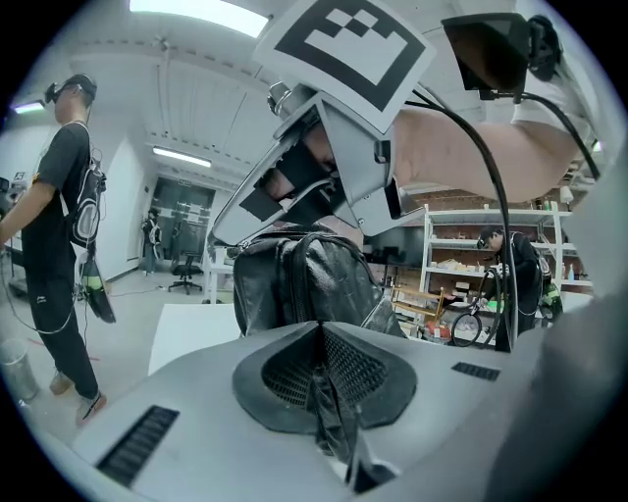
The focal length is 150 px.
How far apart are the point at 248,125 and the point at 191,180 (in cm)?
256.4

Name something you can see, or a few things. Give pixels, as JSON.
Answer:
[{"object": "bag", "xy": [305, 279]}]

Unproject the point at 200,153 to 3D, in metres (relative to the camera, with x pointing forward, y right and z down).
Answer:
(2.215, -2.354, -1.970)

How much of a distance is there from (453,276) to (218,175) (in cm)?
550.8

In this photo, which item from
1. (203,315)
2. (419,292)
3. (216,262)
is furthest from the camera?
(419,292)

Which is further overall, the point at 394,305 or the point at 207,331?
the point at 394,305

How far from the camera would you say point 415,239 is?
2.266 metres

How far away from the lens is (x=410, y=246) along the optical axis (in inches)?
91.23

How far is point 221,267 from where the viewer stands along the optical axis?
136.1 centimetres

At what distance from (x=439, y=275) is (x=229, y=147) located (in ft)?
14.913

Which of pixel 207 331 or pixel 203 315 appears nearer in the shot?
pixel 207 331

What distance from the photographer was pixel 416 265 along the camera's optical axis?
2.225 meters

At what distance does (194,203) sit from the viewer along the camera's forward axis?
3.432 metres

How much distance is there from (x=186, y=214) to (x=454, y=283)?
6.357 metres

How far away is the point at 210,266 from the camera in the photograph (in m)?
1.311

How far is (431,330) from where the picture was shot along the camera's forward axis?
43.84 inches

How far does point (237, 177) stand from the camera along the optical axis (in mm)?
3456

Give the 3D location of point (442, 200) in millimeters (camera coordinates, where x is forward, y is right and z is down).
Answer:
(2253, 2366, -957)
